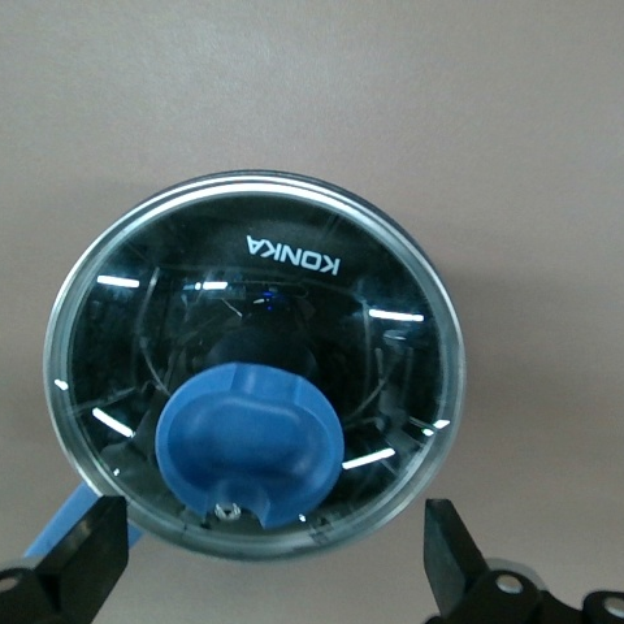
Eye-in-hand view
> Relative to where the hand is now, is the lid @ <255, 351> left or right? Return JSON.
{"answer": "left"}
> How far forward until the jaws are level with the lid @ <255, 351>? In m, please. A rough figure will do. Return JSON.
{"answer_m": 0.04}
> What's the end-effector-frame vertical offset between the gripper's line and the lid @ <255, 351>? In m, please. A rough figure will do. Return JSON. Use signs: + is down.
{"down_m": -0.05}
